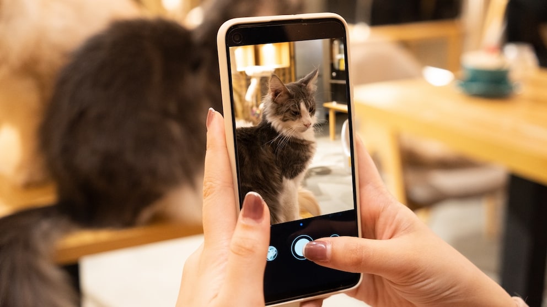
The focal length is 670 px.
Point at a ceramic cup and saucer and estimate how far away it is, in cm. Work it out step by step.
Location: (486, 75)
Edges: (461, 62), (514, 89)
Apparent size = sqrt((514 - 461)^2 + (89 - 62)^2) = 59 px
Actual size: about 15.9 cm
Depth = focal length * actual size / apparent size = 670 * 15.9 / 59 = 180.6 cm
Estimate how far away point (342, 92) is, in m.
0.92
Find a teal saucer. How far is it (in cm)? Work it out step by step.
Location: (486, 88)
Edges: (458, 86), (513, 91)
Apparent size = sqrt((513 - 458)^2 + (91 - 86)^2) = 55 px
Actual size: about 14.6 cm
Depth = focal length * actual size / apparent size = 670 * 14.6 / 55 = 177.9 cm
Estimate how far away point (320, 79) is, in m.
0.90
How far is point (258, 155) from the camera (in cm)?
89.9
